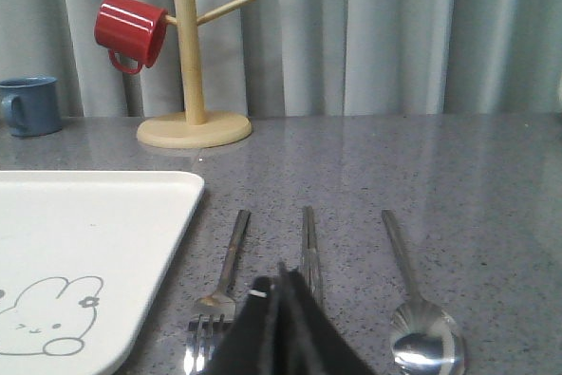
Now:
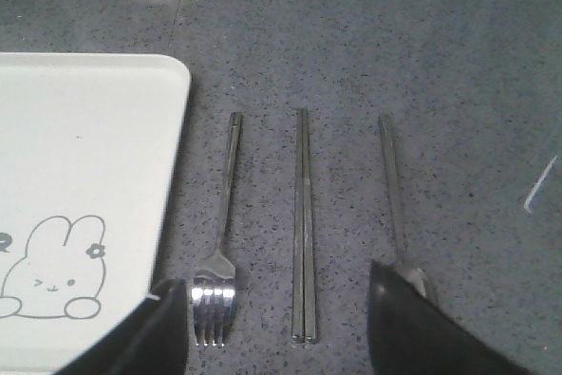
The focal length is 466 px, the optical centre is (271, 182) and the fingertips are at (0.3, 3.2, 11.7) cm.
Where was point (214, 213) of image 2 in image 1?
[216, 275]
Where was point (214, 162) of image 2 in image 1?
[220, 242]
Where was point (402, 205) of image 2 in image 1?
[413, 270]
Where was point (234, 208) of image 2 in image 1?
[238, 272]
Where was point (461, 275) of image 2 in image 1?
[487, 323]
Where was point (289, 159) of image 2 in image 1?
[295, 239]
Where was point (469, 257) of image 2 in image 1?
[492, 309]
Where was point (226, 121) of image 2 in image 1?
[234, 216]
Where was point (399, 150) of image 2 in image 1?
[404, 233]
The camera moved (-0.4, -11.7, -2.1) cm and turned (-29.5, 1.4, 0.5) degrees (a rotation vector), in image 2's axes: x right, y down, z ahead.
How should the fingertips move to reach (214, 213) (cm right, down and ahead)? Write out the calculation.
In image 1: (216, 275)
Lens distortion: small
Without the rotation = (216, 275) rotated by (29.5, -1.4, -0.5) degrees = (202, 29)
Shift in y = 29 - 213 = -184 px
Pixels from centre = 29 - 182 = -153 px
Depth = (focal length * move down - pixels from centre * move ahead) / shift = (466 * (-11.7) - (-153) * (-2.1)) / (-184) = (-5452.2 - 321.3) / (-184) = -5773.5 / (-184) = 31.4 cm
Right of the camera = (x - centre x) * depth / focal length = (214 - 271) * 31.4 / 466 = -3.8 cm
Down from the camera = (y - centre y) * depth / focal length = (213 - 182) * 31.4 / 466 = 2.1 cm
From the fingertips = (right, down, depth) - fingertips = (-3.8, 2.1, 31.4) - (0.3, 3.2, 11.7) = (-4.1, -1.1, 19.7) cm
Between the fingers? no
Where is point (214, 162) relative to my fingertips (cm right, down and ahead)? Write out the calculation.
In image 1: (220, 242)
Lens distortion: small
Without the rotation = (220, 242) rotated by (29.5, -1.4, -0.5) degrees = (204, -7)
Shift in y = -7 - 162 = -169 px
Pixels from centre = -7 - 182 = -189 px
Depth = (focal length * move down - pixels from centre * move ahead) / shift = (466 * (-11.7) - (-189) * (-2.1)) / (-169) = (-5452.2 - 396.9) / (-169) = -5849.1 / (-169) = 34.6 cm
Right of the camera = (x - centre x) * depth / focal length = (214 - 271) * 34.6 / 466 = -4.2 cm
Down from the camera = (y - centre y) * depth / focal length = (162 - 182) * 34.6 / 466 = -1.5 cm
From the fingertips = (right, down, depth) - fingertips = (-4.2, -1.5, 34.6) - (0.3, 3.2, 11.7) = (-4.5, -4.7, 22.9) cm
Between the fingers? no
